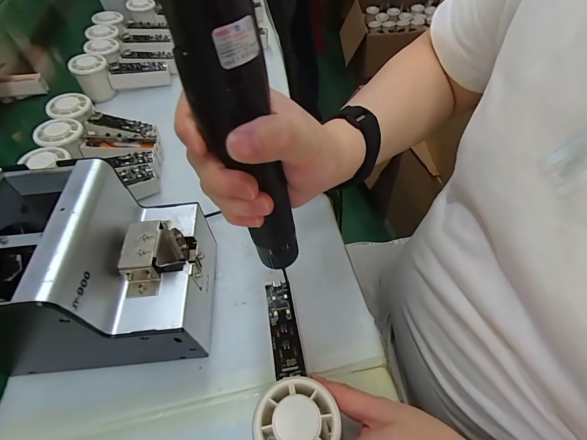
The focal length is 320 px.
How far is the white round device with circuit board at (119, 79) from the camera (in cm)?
54.9
